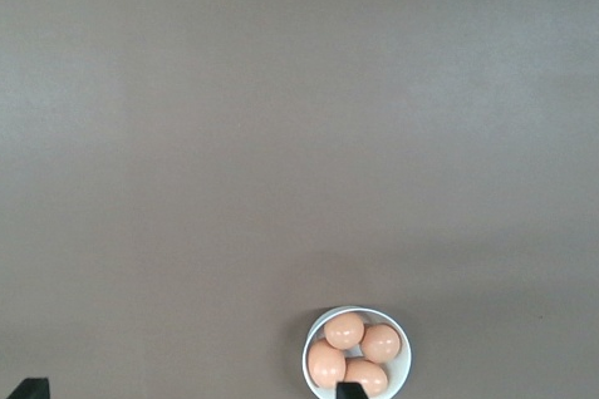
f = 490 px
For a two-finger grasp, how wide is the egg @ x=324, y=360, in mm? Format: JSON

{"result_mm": 40}

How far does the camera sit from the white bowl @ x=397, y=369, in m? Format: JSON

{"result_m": 0.533}

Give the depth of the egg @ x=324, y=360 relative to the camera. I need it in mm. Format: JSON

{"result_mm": 524}

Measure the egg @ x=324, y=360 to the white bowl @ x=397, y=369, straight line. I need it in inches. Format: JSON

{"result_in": 3.3}

